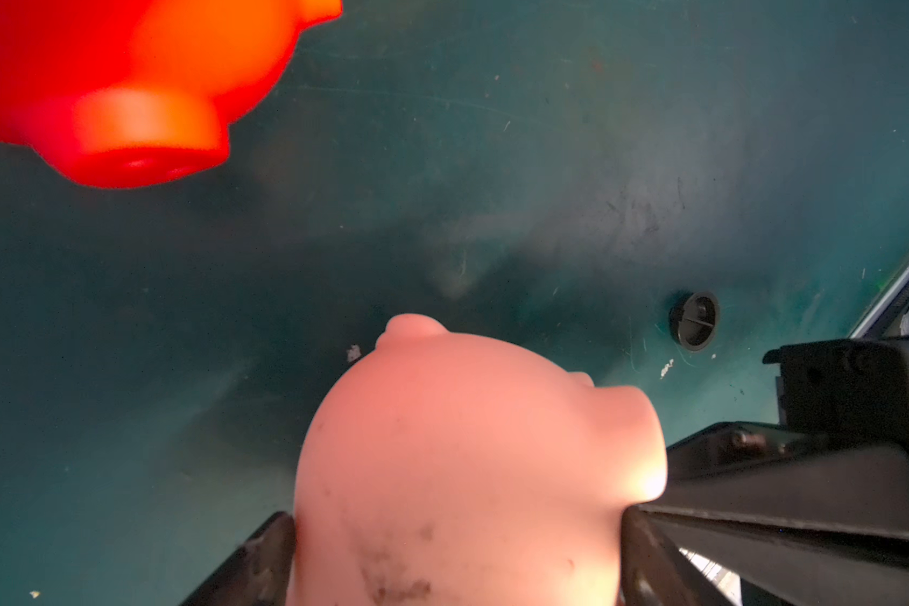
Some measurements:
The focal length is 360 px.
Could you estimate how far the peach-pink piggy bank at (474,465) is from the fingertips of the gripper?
Around 2.2 cm, I'd say.
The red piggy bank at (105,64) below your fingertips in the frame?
No.
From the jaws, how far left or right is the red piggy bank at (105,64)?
That's 5.5 cm to the left.
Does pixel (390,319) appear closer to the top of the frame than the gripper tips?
Yes.
